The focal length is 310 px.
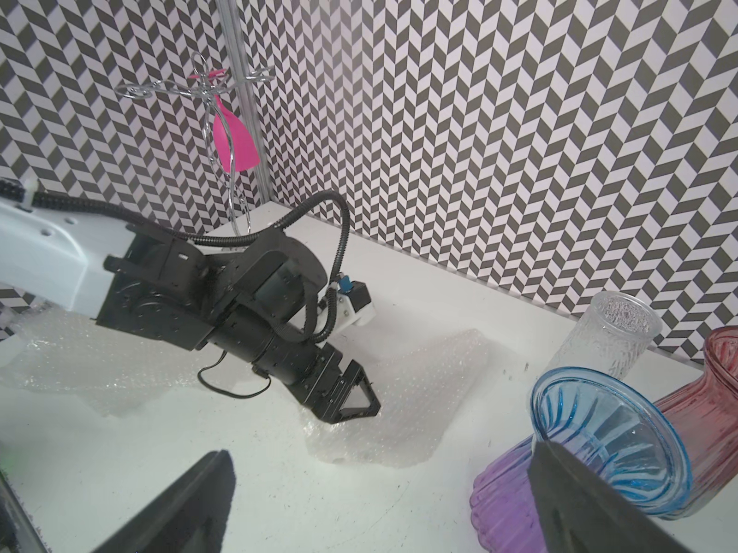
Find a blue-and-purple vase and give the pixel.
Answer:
[591, 430]

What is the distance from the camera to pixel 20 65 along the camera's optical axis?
0.453 metres

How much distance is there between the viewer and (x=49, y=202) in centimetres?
19.3

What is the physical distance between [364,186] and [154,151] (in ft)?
1.548

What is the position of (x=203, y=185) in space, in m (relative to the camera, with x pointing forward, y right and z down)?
(0.772, -0.426, -0.218)

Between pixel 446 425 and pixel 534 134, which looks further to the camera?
pixel 534 134

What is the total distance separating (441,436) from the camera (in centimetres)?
42.5

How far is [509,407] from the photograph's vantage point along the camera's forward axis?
1.527 ft

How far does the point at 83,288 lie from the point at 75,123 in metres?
0.547

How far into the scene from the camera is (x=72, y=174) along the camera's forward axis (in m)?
0.550

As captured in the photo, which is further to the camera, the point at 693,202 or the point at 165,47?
the point at 165,47

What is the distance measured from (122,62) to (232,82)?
8.97 inches

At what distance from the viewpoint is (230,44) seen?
2.298ft

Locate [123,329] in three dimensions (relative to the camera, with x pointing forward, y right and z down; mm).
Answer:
(218, -183, 37)

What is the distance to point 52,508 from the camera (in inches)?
12.92

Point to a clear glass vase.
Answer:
(610, 335)

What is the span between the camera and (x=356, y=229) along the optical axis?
81.0 centimetres

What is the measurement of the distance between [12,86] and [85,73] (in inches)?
4.11

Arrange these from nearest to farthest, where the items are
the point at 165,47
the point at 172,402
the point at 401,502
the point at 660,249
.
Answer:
the point at 401,502, the point at 172,402, the point at 660,249, the point at 165,47
